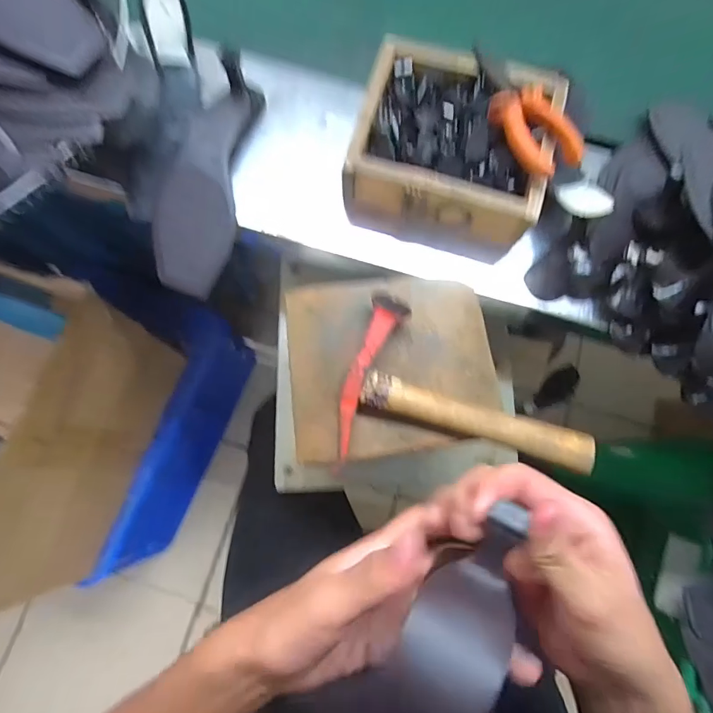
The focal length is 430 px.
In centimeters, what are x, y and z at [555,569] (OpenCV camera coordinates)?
(9.6, 10.2, 20.6)

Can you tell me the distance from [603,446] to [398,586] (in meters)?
0.873

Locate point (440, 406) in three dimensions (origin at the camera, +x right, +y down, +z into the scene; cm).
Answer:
(6.7, 4.0, 34.1)

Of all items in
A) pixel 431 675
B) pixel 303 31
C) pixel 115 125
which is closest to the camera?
pixel 431 675

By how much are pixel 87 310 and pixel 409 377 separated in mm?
472

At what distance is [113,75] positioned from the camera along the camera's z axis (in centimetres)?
37.9

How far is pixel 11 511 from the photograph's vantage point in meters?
0.559

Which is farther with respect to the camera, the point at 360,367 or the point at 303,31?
the point at 303,31

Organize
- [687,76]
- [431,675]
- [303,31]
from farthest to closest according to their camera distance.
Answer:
[687,76], [303,31], [431,675]

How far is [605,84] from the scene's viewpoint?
49.14 inches

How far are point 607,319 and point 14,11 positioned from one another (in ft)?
1.908

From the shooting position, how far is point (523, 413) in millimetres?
1138

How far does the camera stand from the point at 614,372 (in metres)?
1.234

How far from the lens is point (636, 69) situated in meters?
1.286

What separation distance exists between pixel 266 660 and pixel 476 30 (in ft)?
4.474

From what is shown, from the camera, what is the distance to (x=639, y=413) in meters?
1.185

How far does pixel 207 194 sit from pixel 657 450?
864mm

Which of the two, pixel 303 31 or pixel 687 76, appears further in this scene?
pixel 687 76

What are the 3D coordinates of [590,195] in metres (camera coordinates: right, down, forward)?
(0.218, -0.150, 0.399)

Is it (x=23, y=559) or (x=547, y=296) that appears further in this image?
(x=23, y=559)

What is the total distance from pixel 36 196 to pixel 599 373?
1364 mm

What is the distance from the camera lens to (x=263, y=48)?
2.312 ft

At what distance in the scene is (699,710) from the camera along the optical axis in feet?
1.733
